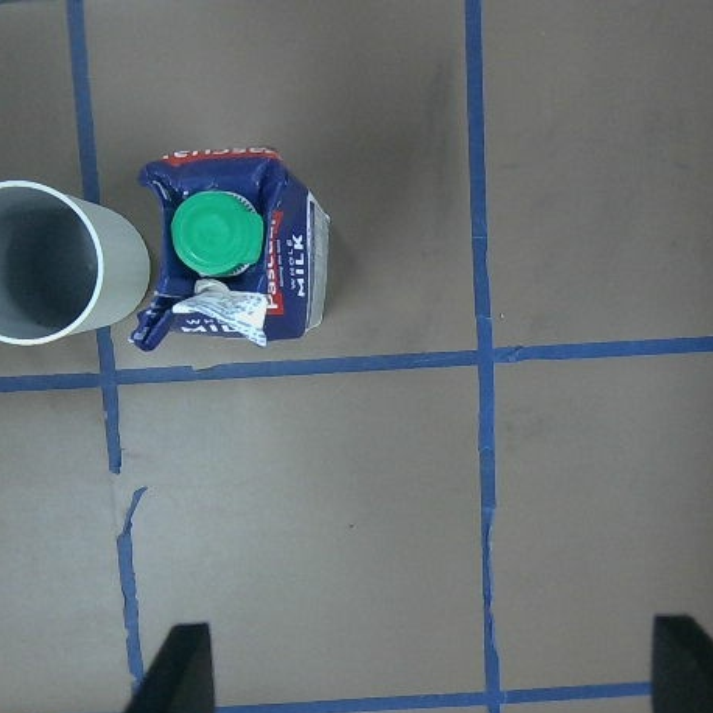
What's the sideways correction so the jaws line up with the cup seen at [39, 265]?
left: 22.5 centimetres

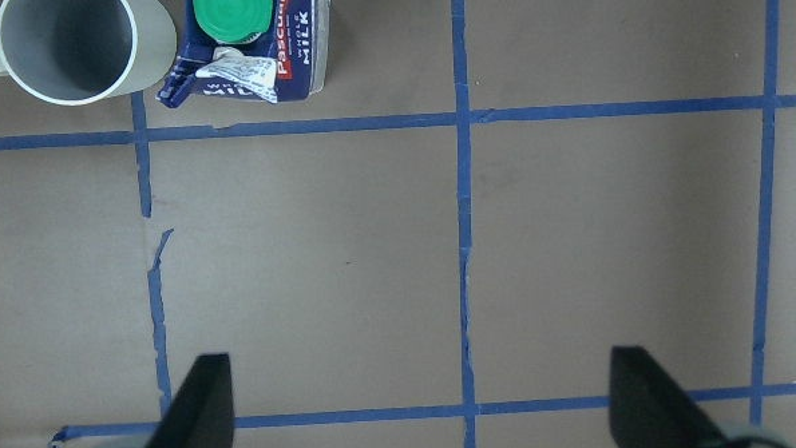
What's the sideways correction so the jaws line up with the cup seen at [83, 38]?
left: 22.6 centimetres

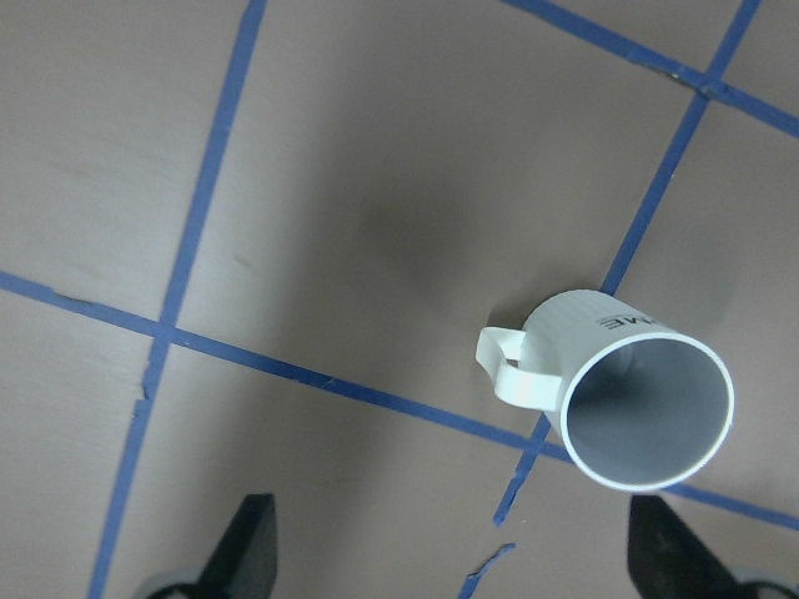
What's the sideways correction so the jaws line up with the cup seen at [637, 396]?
right: 13.3 centimetres

